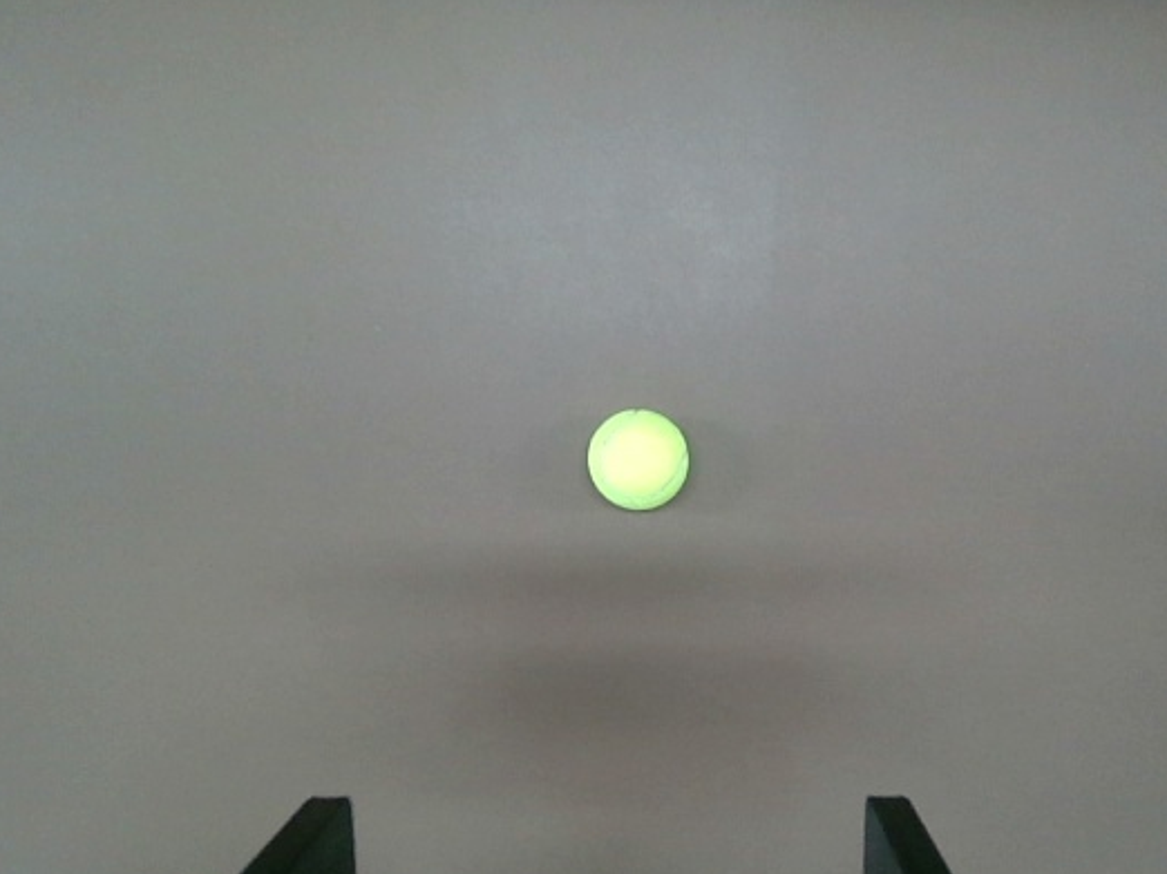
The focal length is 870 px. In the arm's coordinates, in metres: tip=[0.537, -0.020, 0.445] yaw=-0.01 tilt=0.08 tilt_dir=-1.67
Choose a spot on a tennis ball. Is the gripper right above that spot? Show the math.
Tennis ball: pixel (636, 459)
Going straight down, the gripper lands at: (655, 475)
Offset right in the image ~ -0.012 m
Offset up in the image ~ 0.010 m
Image right, in the arm's axes = (cos(yaw), sin(yaw)) = (cos(-0.01), sin(-0.01)) = (1.000, -0.010)
Image up, in the arm's axes = (-sin(yaw), cos(yaw)) = (0.010, 1.000)
Move = offset right * image right + offset up * image up = -0.012 * (1.000, -0.010) + 0.010 * (0.010, 1.000) = (-0.012, 0.010) m
New position = tip + move = (0.537, -0.020) + (-0.012, 0.010) = (0.525, -0.010) m
Distance to move = sqrt((-0.012)**2 + 0.010**2) = 0.016 m
Lined up (within 0.02 m)? 0.016 < 0.02, so yes
